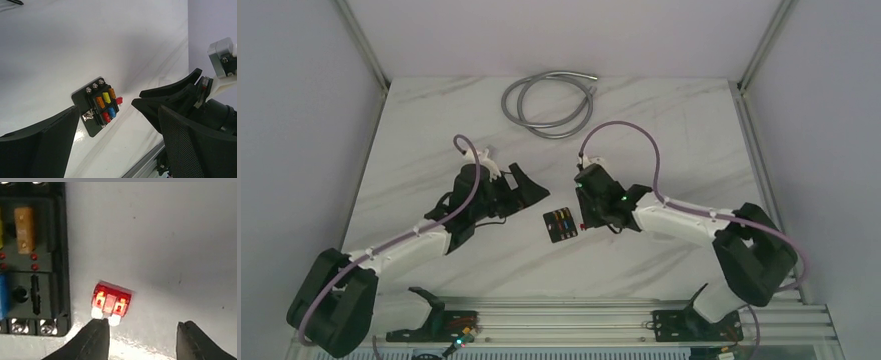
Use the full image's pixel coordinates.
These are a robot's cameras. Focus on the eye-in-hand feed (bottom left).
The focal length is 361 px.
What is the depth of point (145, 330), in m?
0.187
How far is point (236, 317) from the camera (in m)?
0.182
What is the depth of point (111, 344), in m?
0.191
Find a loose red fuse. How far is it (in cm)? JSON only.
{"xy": [110, 302], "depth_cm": 18.2}
